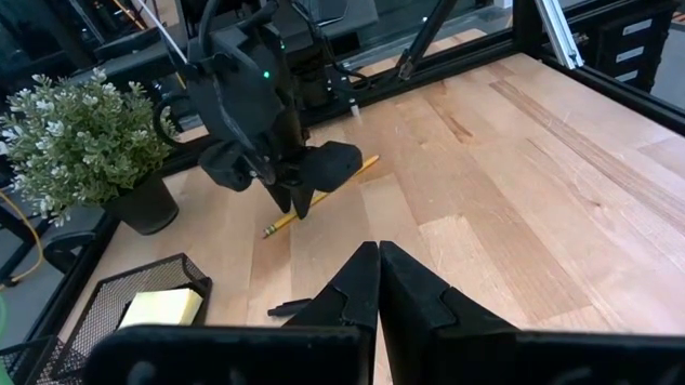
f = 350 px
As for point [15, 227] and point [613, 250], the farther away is point [15, 227].
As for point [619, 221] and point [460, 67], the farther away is point [460, 67].
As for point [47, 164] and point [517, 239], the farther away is point [47, 164].
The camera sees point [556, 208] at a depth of 0.33 m.
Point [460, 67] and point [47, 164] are 0.59 m apart.
